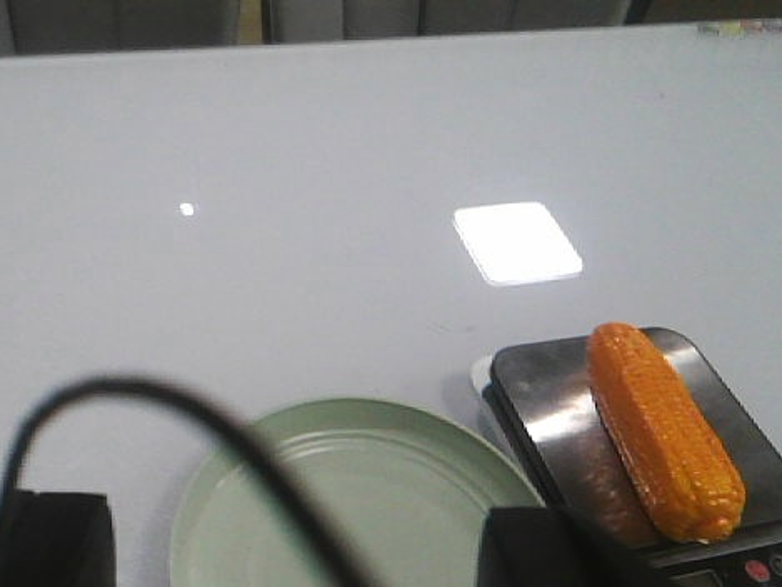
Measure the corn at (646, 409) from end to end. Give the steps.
Physical size ~ 12.8 cm
Opposite edges: (601, 327), (718, 539)
Size in the image = sqrt((718 - 601)**2 + (539 - 327)**2) = 242 px
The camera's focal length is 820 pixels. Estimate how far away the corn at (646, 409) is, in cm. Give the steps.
Distance from the camera = focal length * physical size / size in the image = 820 * 12.8 / 242 = 43.4 cm
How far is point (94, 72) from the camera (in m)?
0.750
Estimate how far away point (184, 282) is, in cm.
56.8
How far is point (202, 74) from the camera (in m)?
0.765
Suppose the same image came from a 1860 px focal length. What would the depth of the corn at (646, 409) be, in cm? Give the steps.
Distance from the camera = focal length * physical size / size in the image = 1860 * 12.8 / 242 = 98.4 cm
